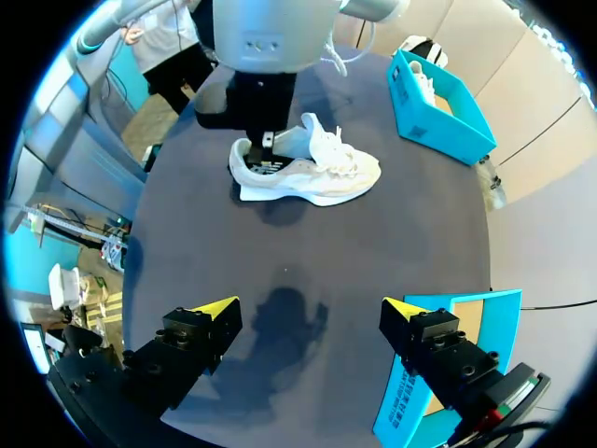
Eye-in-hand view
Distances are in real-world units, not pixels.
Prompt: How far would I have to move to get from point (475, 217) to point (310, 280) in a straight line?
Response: approximately 19.8 inches

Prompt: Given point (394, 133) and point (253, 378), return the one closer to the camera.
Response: point (253, 378)

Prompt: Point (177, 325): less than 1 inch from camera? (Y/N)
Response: N

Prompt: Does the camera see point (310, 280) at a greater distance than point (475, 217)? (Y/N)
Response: N

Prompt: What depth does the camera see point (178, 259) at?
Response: approximately 13.1 inches

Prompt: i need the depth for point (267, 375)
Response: approximately 11.6 inches

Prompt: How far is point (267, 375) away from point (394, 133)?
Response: approximately 25.5 inches

